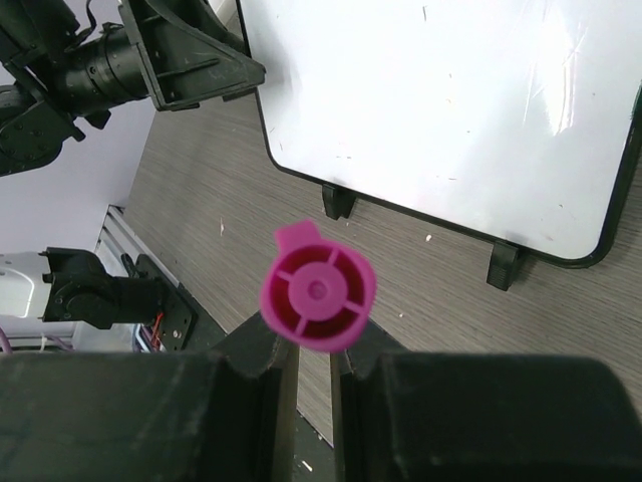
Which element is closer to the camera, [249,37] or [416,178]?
[416,178]

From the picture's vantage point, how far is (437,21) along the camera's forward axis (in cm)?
20.2

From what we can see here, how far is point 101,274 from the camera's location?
18.51 inches

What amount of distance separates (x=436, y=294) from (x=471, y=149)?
0.11 m

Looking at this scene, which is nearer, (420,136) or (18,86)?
(420,136)

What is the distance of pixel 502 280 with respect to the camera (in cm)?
22.8

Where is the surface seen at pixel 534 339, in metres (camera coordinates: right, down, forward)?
(0.128, 0.060, 0.235)

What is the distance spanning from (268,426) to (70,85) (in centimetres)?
38.3

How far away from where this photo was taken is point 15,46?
0.31 meters

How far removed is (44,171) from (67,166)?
0.117 ft

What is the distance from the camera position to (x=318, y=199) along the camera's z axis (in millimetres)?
376

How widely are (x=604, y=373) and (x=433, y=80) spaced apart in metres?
0.21

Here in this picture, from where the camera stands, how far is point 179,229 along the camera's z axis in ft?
1.82

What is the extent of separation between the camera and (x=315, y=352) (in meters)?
0.35

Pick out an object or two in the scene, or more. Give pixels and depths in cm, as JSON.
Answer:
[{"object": "board", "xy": [441, 109], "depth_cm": 22.3}, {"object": "pink marker", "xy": [316, 287], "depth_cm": 6.6}]

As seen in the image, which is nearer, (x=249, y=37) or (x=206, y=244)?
(x=249, y=37)

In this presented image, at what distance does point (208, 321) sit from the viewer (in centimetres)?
47.2

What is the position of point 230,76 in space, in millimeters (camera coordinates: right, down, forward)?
(-71, -125, 299)
